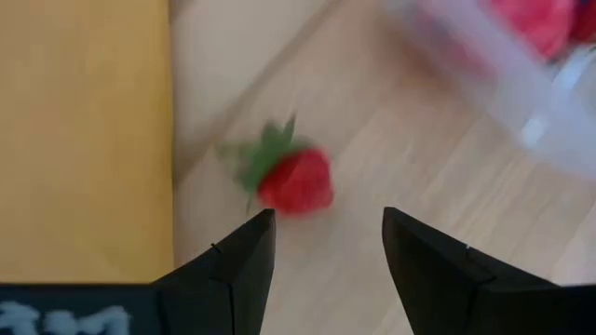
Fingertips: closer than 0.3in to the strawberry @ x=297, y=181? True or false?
false
